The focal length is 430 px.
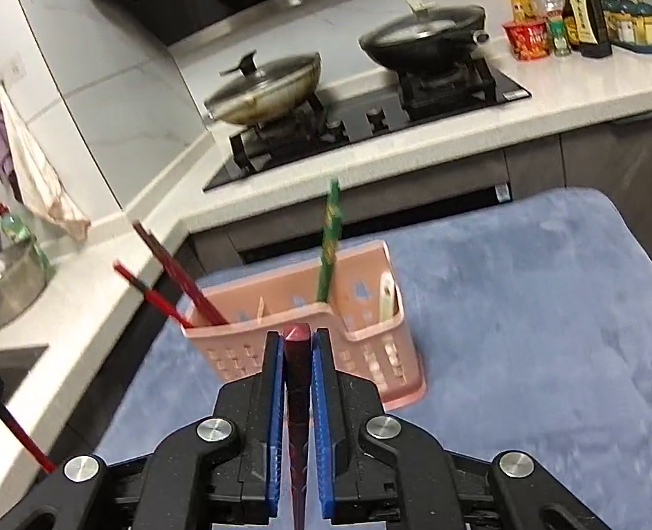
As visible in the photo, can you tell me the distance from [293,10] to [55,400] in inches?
46.54

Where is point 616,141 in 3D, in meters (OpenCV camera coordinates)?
(0.583, -0.232, 0.685)

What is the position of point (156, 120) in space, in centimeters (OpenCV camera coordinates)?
(-47.8, -40.6, 110.1)

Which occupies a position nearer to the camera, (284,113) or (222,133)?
(284,113)

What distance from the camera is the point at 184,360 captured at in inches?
22.40

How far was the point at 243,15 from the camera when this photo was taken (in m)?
1.08

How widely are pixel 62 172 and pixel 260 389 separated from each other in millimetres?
1005

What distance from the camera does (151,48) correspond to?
1.11m

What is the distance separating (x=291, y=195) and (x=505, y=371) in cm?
56.3

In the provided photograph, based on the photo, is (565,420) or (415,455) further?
(565,420)

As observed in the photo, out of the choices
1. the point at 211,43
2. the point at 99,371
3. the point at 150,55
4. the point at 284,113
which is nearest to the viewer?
the point at 99,371

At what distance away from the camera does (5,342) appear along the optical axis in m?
0.69

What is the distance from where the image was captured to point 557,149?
71.8 centimetres

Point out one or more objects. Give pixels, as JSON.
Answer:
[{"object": "dark red chopstick", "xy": [300, 523]}]

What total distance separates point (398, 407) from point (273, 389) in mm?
330

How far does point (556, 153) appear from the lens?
0.72 meters

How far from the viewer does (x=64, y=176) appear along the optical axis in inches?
33.97

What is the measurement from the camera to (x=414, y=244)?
1.964 ft
